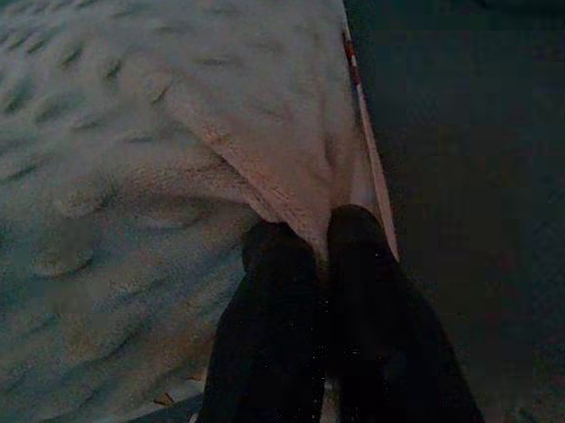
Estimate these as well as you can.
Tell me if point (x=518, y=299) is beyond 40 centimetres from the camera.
No
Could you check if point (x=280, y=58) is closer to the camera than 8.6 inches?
Yes
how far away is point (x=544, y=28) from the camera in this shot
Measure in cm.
About 21.3 centimetres
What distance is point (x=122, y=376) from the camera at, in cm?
About 9.9 centimetres
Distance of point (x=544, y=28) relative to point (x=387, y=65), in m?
About 0.096 metres
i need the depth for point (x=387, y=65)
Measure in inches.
About 7.8 inches
